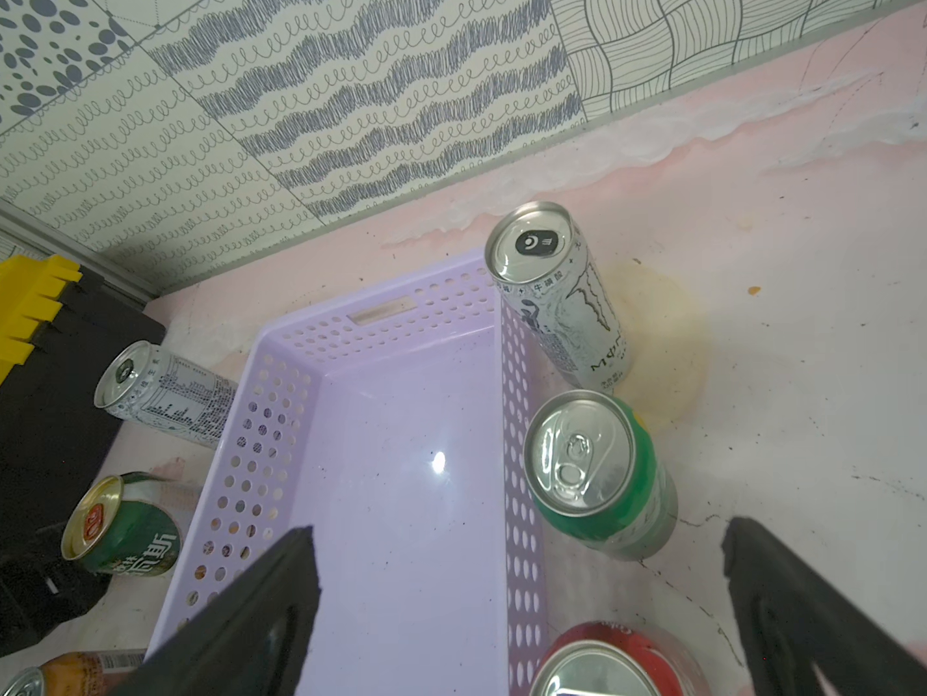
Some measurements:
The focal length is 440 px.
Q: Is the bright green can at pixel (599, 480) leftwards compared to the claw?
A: No
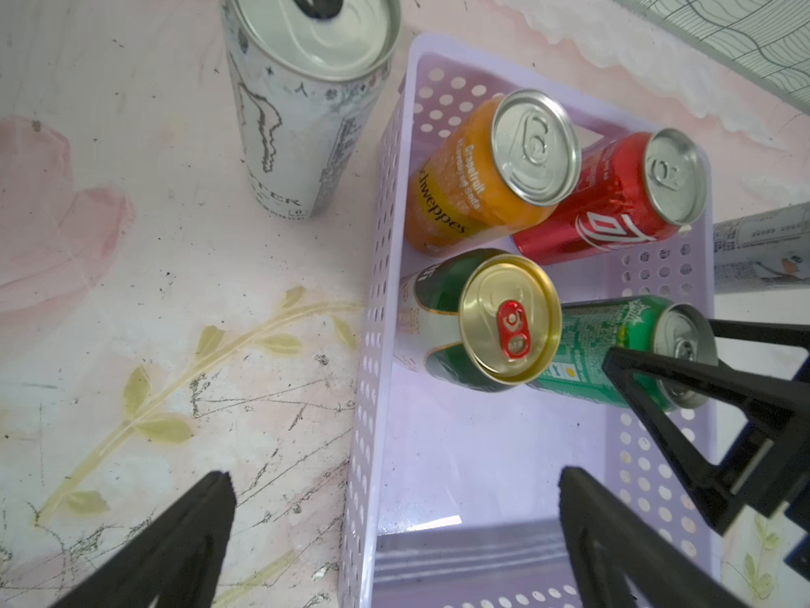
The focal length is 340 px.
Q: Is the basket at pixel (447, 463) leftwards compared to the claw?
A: No
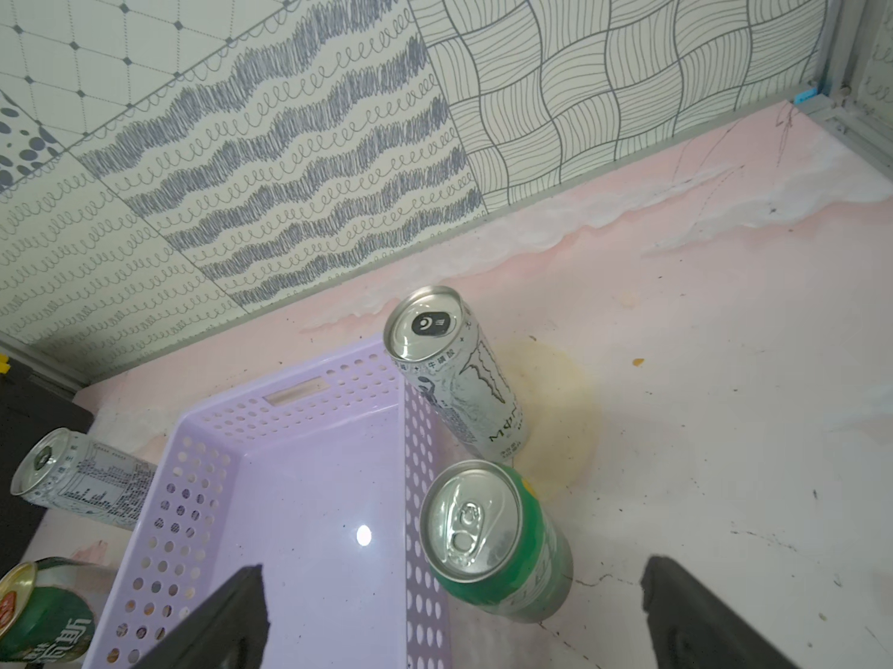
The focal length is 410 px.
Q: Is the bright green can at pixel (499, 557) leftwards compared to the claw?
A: No
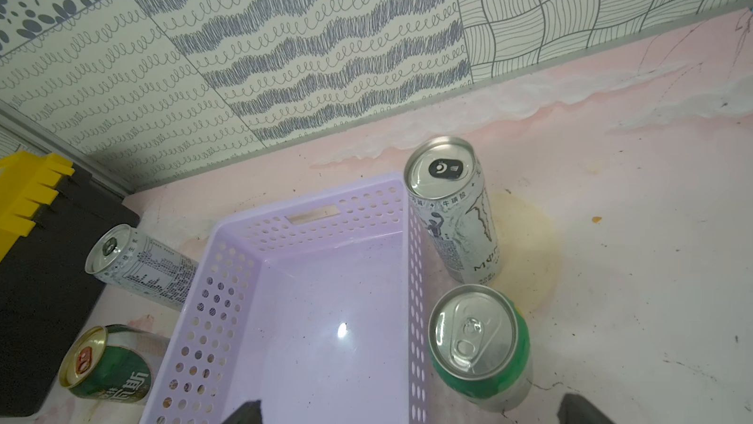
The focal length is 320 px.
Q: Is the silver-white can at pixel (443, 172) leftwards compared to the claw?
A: No
